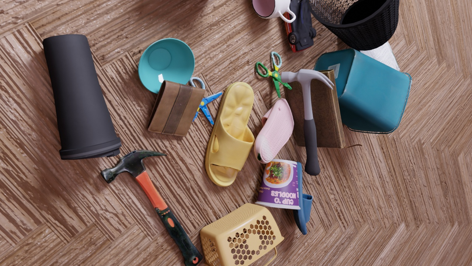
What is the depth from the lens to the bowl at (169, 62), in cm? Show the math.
Opposite edges: (138, 65), (194, 65)
Real size across the view ≈ 11.8 cm
Size in pixels = 194 - 138 = 56 px
Focal length ≈ 340 px
Depth = focal length * real size / size in pixels = 340 * 11.8 / 56 = 71.6 cm
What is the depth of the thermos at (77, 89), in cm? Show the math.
Opposite edges: (72, 34), (92, 157)
Real size across the view ≈ 22.5 cm
Size in pixels = sqrt((92 - 72)^2 + (157 - 34)^2) = 125 px
Depth = focal length * real size / size in pixels = 340 * 22.5 / 125 = 61.2 cm
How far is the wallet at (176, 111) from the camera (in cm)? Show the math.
Opposite edges: (183, 84), (167, 134)
Real size across the view ≈ 11.5 cm
Size in pixels = sqrt((183 - 167)^2 + (134 - 84)^2) = 52 px
Depth = focal length * real size / size in pixels = 340 * 11.5 / 52 = 75.2 cm
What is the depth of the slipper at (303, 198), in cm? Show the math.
Opposite edges: (297, 162), (305, 234)
Real size across the view ≈ 20.9 cm
Size in pixels = sqrt((305 - 297)^2 + (234 - 162)^2) = 72 px
Depth = focal length * real size / size in pixels = 340 * 20.9 / 72 = 98.7 cm
